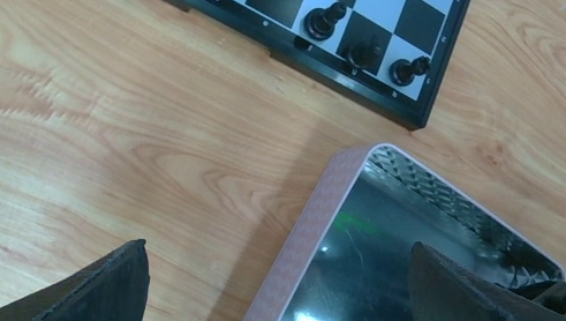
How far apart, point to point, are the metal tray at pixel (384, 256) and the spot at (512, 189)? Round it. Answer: approx 12 cm
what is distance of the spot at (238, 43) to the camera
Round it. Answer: Looks like 31 cm.
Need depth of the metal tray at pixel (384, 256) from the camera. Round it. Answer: It's roughly 33 cm from the lens.
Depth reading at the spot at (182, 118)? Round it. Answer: Its depth is about 30 cm.
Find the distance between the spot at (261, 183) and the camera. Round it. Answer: Looks like 31 cm.
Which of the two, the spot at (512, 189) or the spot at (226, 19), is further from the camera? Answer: The spot at (512, 189), by depth.
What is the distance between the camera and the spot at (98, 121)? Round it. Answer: Somewhere near 28 cm.
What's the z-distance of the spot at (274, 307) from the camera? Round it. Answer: 28 cm, roughly.
